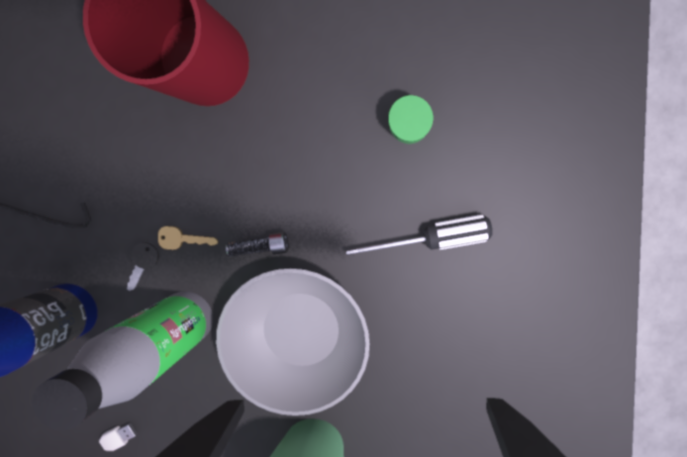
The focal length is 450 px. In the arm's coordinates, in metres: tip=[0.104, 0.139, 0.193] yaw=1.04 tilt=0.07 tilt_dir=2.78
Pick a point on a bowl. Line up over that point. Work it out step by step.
Bowl: at (292, 341)
Where the gripper would land: (381, 275)
Error right in the picture ≈ -0.078 m
Error up in the picture ≈ -0.057 m
Picture right, in the arm's axes = (cos(yaw), sin(yaw)) = (cos(1.04), sin(1.04)) = (0.506, 0.862)
Picture up, in the arm's axes = (-sin(yaw), cos(yaw)) = (-0.862, 0.506)
Move = error right × picture right + error up × picture up = -0.078 × (0.506, 0.862) + (-0.057) × (-0.862, 0.506) = (0.010, -0.096) m
Goal = tip + move = (0.104, 0.139) + (0.010, -0.096) = (0.114, 0.043) m
Length of the move = √(0.010² + (-0.096)²) = 0.097 m
Lined up before the move (within 0.02 m)? 0.097 ≥ 0.02, so no
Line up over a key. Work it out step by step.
Key: at (178, 237)
Where the gripper would land: (381, 275)
Error right in the picture ≈ -0.171 m
Error up in the picture ≈ 0.034 m
Picture right, in the arm's axes = (cos(yaw), sin(yaw)) = (cos(1.04), sin(1.04)) = (0.506, 0.862)
Picture up, in the arm's axes = (-sin(yaw), cos(yaw)) = (-0.862, 0.506)
Move = error right × picture right + error up × picture up = -0.171 × (0.506, 0.862) + 0.034 × (-0.862, 0.506) = (-0.116, -0.130) m
Goal = tip + move = (0.104, 0.139) + (-0.116, -0.130) = (-0.012, 0.009) m
Length of the move = √((-0.116)² + (-0.130)²) = 0.174 m
Lined up before the move (within 0.02 m)? 0.174 ≥ 0.02, so no
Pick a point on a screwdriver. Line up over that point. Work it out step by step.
Screwdriver: at (445, 234)
Where the gripper would land: (381, 275)
Error right in the picture ≈ 0.052 m
Error up in the picture ≈ 0.038 m
Picture right, in the arm's axes = (cos(yaw), sin(yaw)) = (cos(1.04), sin(1.04)) = (0.506, 0.862)
Picture up, in the arm's axes = (-sin(yaw), cos(yaw)) = (-0.862, 0.506)
Move = error right × picture right + error up × picture up = 0.052 × (0.506, 0.862) + 0.038 × (-0.862, 0.506) = (-0.006, 0.064) m
Goal = tip + move = (0.104, 0.139) + (-0.006, 0.064) = (0.098, 0.203) m
Length of the move = √((-0.006)² + 0.064²) = 0.064 m
Lined up before the move (within 0.02 m)? 0.064 ≥ 0.02, so no
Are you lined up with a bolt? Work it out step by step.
Bolt: at (260, 245)
Where the gripper would land: (381, 275)
Error right in the picture ≈ -0.098 m
Error up in the picture ≈ 0.029 m
Picture right, in the arm's axes = (cos(yaw), sin(yaw)) = (cos(1.04), sin(1.04)) = (0.506, 0.862)
Picture up, in the arm's axes = (-sin(yaw), cos(yaw)) = (-0.862, 0.506)
Move = error right × picture right + error up × picture up = -0.098 × (0.506, 0.862) + 0.029 × (-0.862, 0.506) = (-0.075, -0.070) m
Goal = tip + move = (0.104, 0.139) + (-0.075, -0.070) = (0.029, 0.069) m
Length of the move = √((-0.075)² + (-0.070)²) = 0.103 m
Lined up (within 0.02 m)? 0.103 ≥ 0.02, so no
